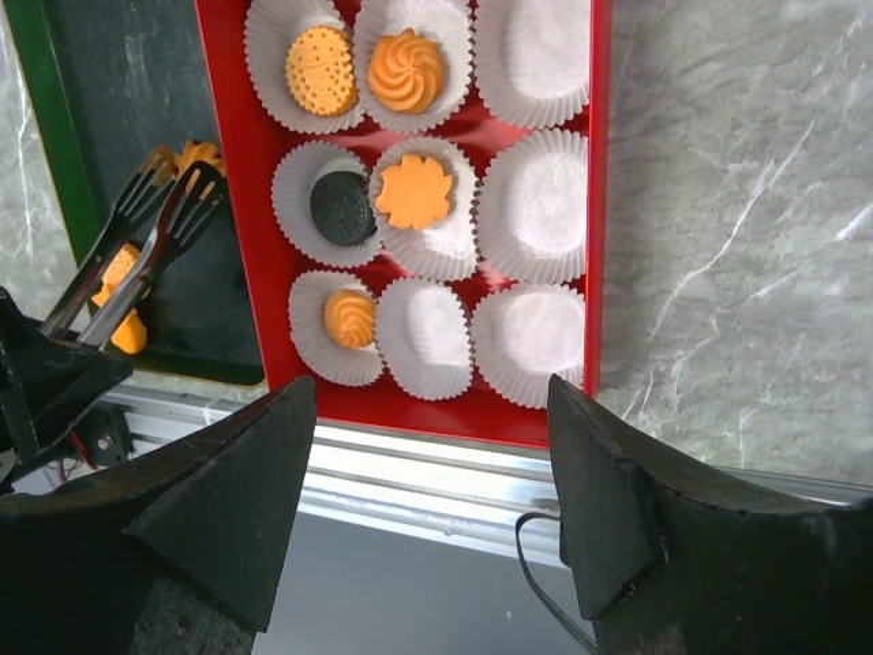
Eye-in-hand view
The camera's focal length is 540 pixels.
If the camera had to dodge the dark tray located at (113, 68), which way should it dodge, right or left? right
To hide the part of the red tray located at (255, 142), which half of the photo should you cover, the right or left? left
